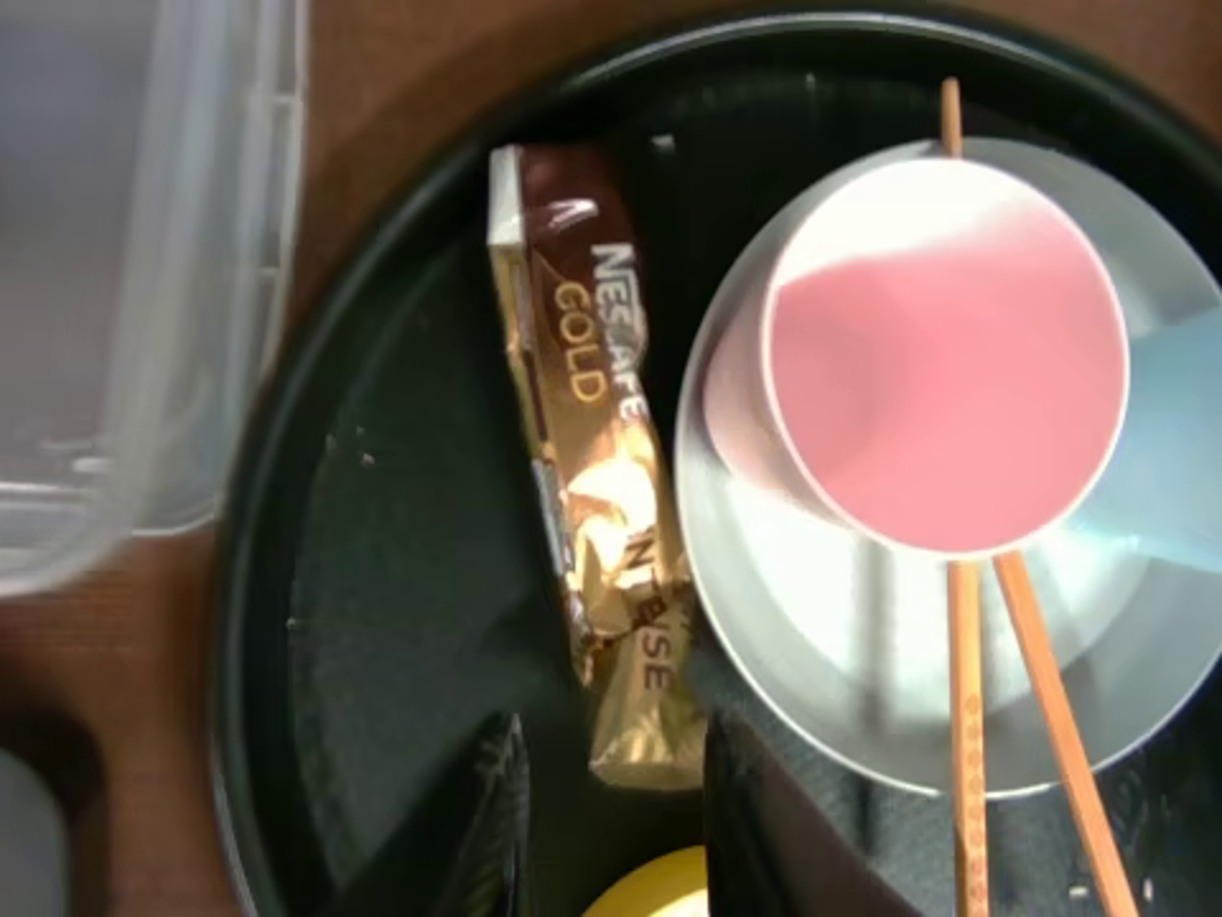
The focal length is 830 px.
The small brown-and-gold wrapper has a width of 33 millimeters.
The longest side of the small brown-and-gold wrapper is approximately 166 millimeters.
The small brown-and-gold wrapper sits 210 millimeters from the camera.
